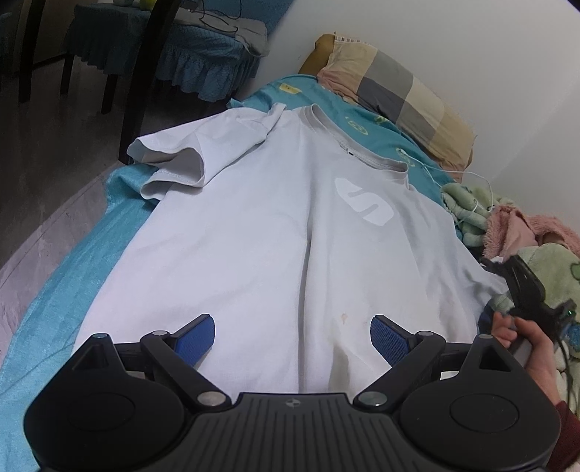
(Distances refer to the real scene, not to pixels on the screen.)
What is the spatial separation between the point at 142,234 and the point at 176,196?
4.5 centimetres

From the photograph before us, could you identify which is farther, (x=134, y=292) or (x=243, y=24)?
(x=243, y=24)

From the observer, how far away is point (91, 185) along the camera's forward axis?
2.091ft

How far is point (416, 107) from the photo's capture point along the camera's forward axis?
2.805 feet

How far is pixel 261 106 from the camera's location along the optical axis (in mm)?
473

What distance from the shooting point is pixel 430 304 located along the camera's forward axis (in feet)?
0.945

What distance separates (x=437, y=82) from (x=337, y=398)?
52.12 inches

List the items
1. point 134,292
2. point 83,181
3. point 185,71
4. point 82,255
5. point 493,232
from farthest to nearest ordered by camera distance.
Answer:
point 185,71, point 83,181, point 493,232, point 82,255, point 134,292

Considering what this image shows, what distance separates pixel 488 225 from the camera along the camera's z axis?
562mm

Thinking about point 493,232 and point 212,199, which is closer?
point 212,199

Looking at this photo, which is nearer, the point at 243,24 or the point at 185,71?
the point at 185,71

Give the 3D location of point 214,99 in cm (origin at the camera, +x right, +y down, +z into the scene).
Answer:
(-25.7, -47.1, 84.0)

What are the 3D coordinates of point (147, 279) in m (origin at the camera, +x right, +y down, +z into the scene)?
(-0.089, 0.026, 0.155)

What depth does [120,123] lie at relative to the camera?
0.840 m

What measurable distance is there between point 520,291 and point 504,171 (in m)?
1.256

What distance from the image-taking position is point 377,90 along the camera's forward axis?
82.0 cm

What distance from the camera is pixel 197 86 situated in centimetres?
80.5

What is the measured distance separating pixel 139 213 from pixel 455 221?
765 millimetres

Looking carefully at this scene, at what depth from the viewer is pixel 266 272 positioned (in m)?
0.207

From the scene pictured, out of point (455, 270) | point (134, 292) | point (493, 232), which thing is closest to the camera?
point (134, 292)

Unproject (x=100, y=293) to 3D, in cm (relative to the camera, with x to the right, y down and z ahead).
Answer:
(-11.3, 3.2, 13.4)

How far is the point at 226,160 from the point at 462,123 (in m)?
1.125

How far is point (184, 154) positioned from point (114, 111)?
99.3 cm
